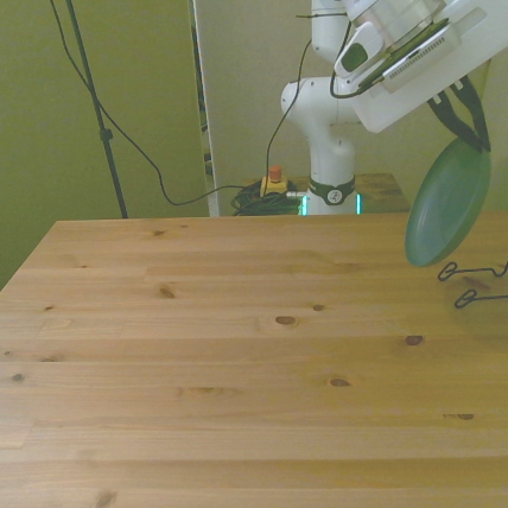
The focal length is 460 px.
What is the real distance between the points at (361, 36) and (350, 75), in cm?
4.4
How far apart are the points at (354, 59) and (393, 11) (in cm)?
6.5
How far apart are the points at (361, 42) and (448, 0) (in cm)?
9.7
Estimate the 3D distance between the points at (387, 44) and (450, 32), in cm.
6.8
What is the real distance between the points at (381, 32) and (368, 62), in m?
0.035
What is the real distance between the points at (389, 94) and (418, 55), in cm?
5.1
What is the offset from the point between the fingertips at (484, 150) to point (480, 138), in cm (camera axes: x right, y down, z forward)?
-1.4, -1.1, -1.7
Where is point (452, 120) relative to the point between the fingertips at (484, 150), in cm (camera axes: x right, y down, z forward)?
-4.7, -3.1, -1.9
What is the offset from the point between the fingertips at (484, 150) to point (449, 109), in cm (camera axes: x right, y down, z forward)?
-5.4, -4.2, -2.5
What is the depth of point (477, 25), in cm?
48.0
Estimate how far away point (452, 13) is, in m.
0.480
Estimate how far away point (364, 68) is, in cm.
52.9
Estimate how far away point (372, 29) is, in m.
0.492
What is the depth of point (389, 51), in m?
0.519
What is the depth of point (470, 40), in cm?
48.9
